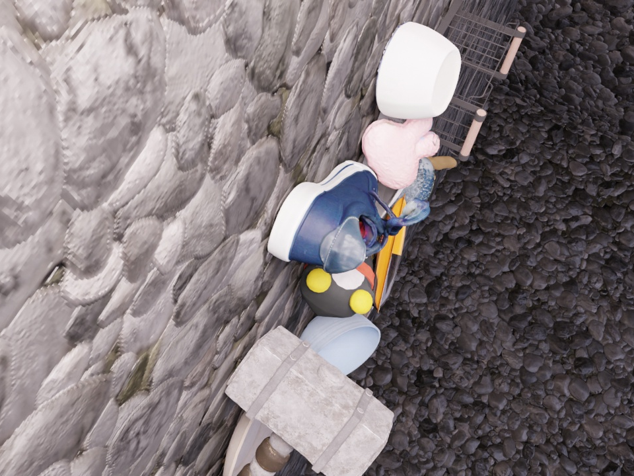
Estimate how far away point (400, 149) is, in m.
0.78
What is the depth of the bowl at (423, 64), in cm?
73.0
